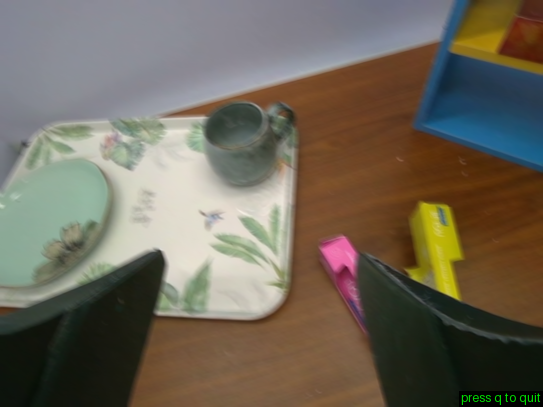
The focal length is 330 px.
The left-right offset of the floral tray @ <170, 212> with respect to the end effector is 138 mm left.
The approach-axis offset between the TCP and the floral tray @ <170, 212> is 218 mm.
